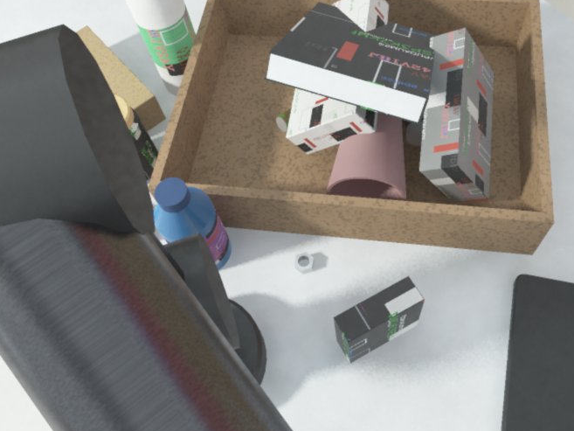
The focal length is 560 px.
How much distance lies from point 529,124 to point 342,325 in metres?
0.31

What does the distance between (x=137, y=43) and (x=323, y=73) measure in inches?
15.80

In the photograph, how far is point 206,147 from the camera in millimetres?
686

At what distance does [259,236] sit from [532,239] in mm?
286

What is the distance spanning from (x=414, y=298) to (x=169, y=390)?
331 mm

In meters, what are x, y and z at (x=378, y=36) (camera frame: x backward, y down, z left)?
(-0.592, -0.191, -0.098)

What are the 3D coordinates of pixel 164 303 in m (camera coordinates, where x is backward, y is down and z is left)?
(-0.211, 0.033, 0.045)

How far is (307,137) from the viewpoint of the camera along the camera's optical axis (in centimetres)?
60.0

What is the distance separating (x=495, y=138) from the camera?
0.64 m

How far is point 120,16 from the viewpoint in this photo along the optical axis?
817 mm

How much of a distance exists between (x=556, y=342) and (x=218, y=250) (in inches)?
13.51

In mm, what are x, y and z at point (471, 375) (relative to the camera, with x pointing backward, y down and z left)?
(-527, 153, -177)

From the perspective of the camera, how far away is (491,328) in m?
0.55

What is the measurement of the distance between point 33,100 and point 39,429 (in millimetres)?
1534

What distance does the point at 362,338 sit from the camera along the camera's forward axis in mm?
490

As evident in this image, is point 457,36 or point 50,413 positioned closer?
point 50,413

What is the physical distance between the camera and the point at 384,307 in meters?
0.49

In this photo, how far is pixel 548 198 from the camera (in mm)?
522

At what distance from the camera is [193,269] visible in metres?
0.39
